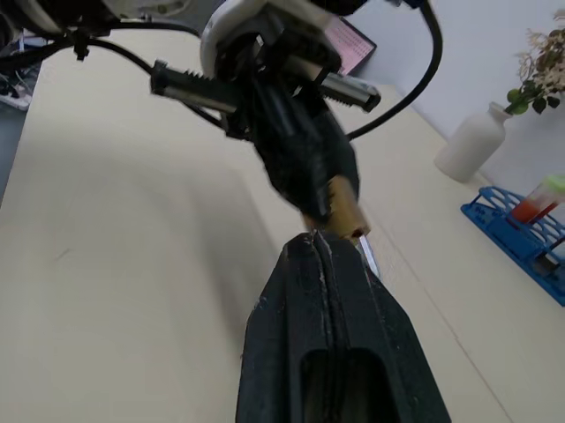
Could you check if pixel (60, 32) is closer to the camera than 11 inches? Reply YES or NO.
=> YES.
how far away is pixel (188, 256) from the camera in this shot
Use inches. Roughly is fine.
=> 11 inches or so.
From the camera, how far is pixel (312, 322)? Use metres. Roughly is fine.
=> Roughly 0.06 metres.
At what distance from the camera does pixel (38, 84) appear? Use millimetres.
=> Its depth is about 383 millimetres.
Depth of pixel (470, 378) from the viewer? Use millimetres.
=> Its depth is about 312 millimetres.
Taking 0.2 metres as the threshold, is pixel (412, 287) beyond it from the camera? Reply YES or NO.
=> YES.
